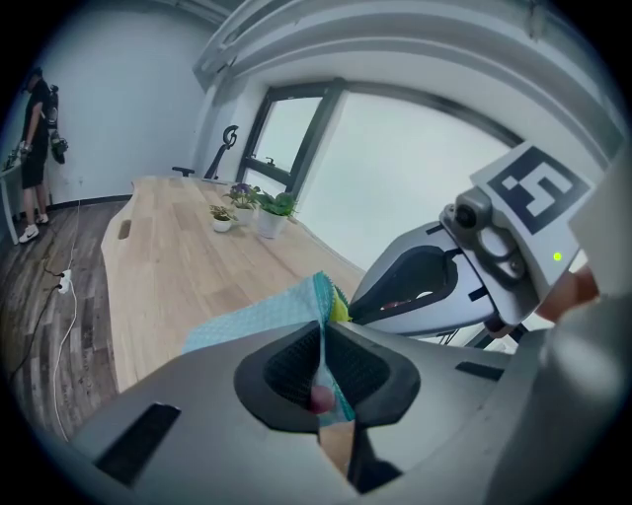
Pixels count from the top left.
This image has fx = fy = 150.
Operator: camera to pixel (426, 276) distance pls
[A] 24cm
[B] 12cm
Robot: [B] 12cm
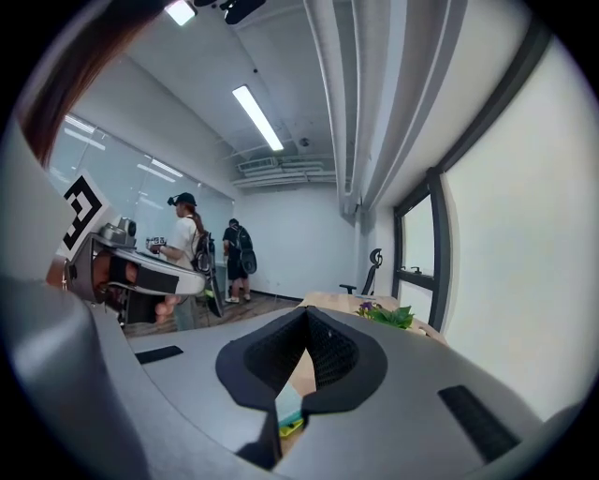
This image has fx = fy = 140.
Operator: camera to pixel (398, 239) distance pls
[A] 165cm
[B] 80cm
Robot: [A] 165cm
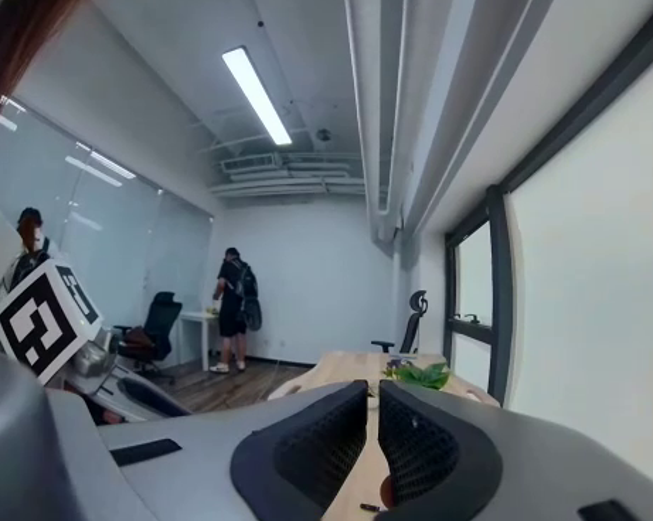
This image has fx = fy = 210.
Operator: camera to pixel (354, 121) distance pls
[A] 466cm
[B] 255cm
Robot: [B] 255cm
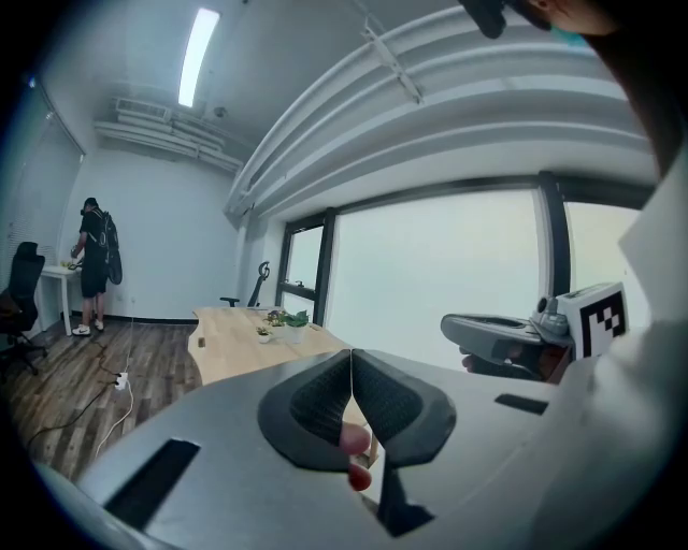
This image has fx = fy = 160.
Operator: camera to pixel (300, 287) distance pls
[A] 892cm
[B] 187cm
[C] 408cm
Robot: [B] 187cm
